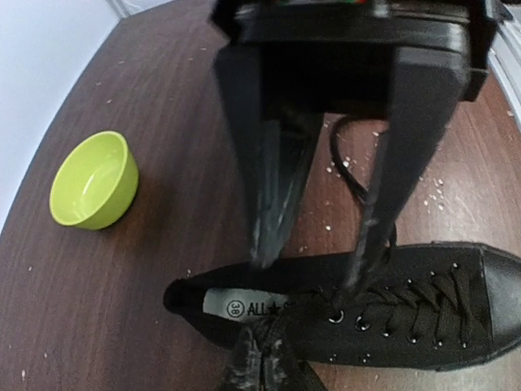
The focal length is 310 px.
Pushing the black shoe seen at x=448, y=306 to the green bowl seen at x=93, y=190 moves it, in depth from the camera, farther
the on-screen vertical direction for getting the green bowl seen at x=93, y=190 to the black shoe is down
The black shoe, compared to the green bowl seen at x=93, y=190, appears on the right side in the image.
